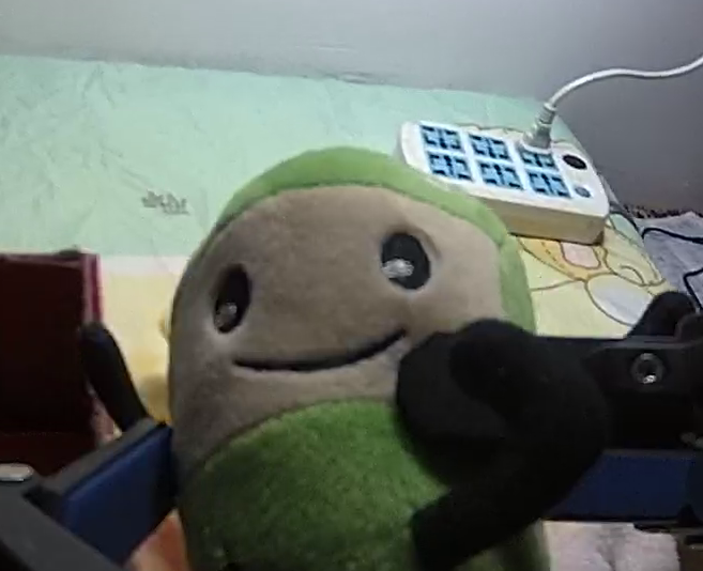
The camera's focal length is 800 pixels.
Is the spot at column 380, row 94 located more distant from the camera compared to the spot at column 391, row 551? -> yes
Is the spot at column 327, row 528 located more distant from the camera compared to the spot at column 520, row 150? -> no
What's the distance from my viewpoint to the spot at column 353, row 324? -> 12.5 cm
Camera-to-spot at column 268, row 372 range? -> 12.6 cm
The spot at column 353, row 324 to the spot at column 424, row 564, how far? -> 3.8 cm
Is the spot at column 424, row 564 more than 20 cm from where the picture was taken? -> no
